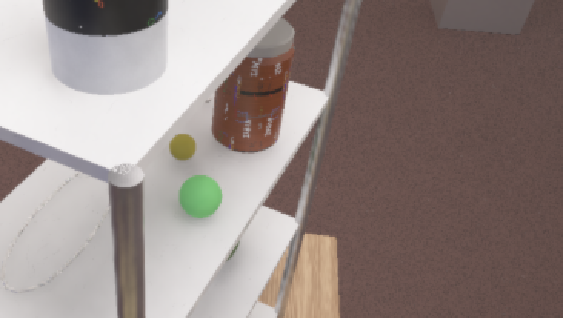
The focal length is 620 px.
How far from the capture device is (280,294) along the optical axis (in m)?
1.070

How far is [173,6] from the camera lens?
0.462 meters

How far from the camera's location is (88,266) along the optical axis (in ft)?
1.807

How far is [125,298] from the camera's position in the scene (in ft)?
1.214

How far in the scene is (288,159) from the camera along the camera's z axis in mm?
708
